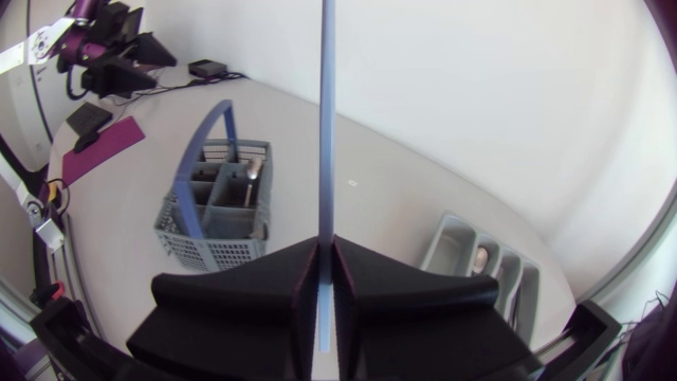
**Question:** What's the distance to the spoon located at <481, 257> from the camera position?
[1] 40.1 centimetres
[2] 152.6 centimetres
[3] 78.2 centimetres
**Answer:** [1]

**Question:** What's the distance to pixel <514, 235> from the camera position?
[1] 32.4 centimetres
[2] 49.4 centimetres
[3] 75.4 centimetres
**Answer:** [2]

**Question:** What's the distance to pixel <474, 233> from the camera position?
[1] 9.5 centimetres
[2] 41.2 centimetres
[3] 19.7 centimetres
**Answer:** [2]

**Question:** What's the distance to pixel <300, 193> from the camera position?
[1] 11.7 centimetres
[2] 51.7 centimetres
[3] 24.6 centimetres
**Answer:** [2]

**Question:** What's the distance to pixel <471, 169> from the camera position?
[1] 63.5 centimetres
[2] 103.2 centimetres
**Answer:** [1]

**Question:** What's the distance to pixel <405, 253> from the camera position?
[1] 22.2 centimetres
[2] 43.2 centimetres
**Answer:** [2]

